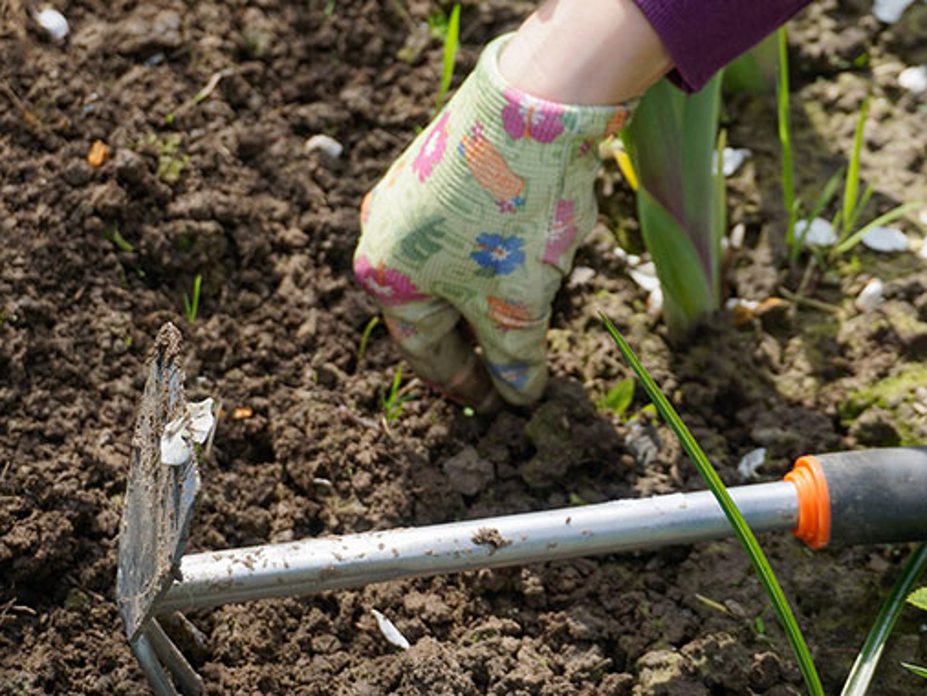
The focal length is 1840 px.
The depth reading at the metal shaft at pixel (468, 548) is 54.8 centimetres.
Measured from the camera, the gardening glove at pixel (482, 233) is 59.0 centimetres away.
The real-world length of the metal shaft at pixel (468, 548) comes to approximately 19.2 centimetres.
